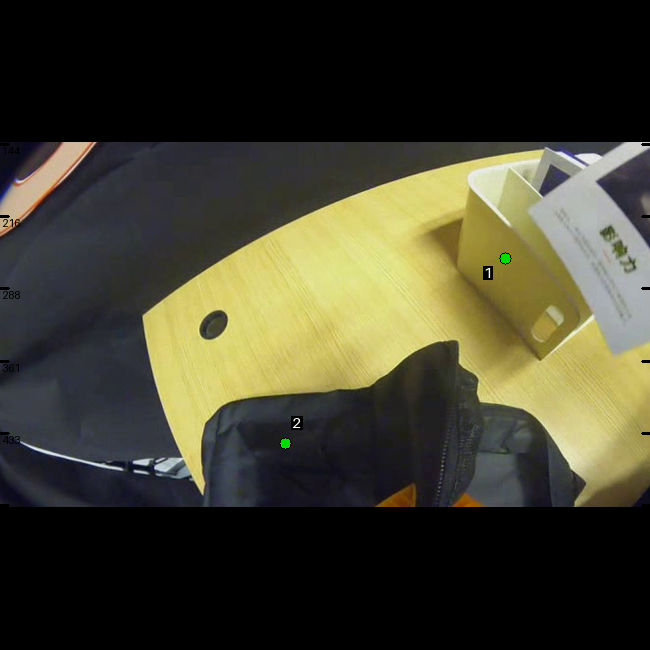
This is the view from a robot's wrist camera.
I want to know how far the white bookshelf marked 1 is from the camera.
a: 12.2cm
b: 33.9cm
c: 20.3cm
b
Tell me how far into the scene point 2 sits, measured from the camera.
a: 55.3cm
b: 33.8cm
b
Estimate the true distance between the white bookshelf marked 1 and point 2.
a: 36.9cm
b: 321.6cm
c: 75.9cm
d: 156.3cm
a
